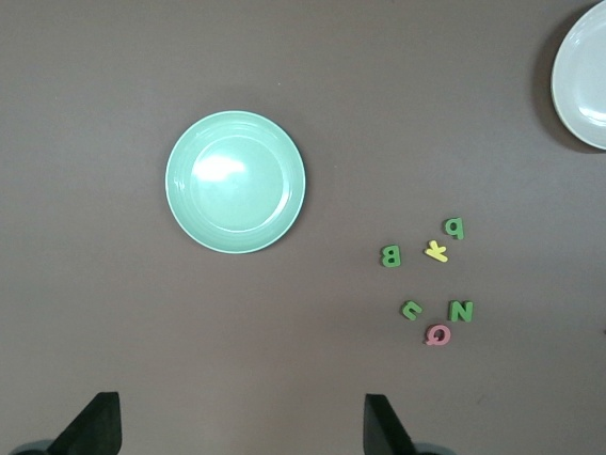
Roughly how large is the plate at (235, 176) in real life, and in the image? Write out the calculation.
Actual size ≈ 19.8 cm
Opposite edges: (235, 111), (235, 252)
Size in the image = 252 - 111 = 141 px
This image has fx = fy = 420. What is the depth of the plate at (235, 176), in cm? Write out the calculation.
Depth = focal length * actual size / size in the image = 420 * 19.8 / 141 = 59.0 cm
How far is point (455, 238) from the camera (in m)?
0.607
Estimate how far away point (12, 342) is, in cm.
66.7
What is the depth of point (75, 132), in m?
0.608
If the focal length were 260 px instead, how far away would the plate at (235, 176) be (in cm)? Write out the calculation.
Depth = focal length * actual size / size in the image = 260 * 19.8 / 141 = 36.5 cm
